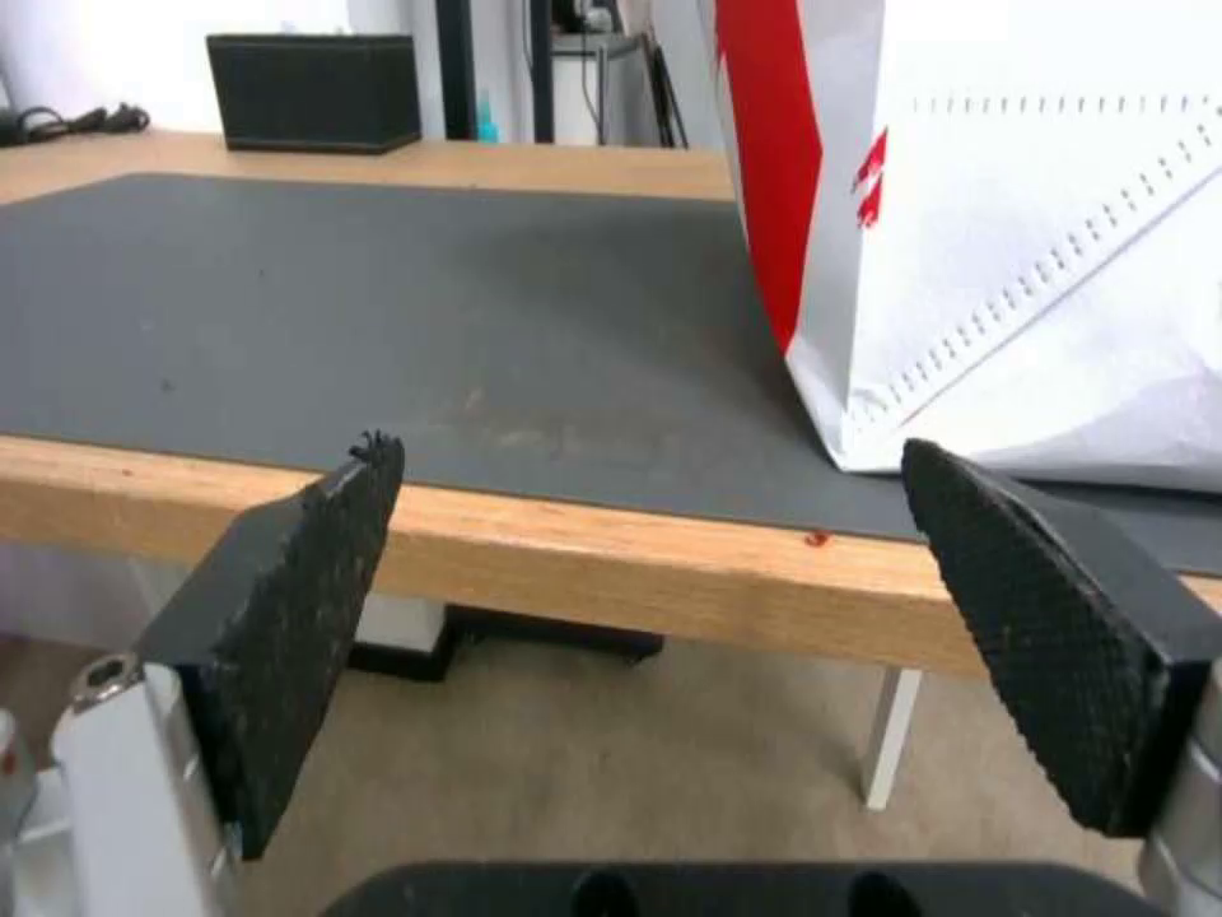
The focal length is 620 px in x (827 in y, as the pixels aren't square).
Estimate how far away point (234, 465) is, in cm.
25.1
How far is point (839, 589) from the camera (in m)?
0.212
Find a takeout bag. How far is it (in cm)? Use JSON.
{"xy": [978, 186], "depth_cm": 22.1}
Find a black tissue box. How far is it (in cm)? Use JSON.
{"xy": [316, 93], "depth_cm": 71.8}
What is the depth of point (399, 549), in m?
0.235
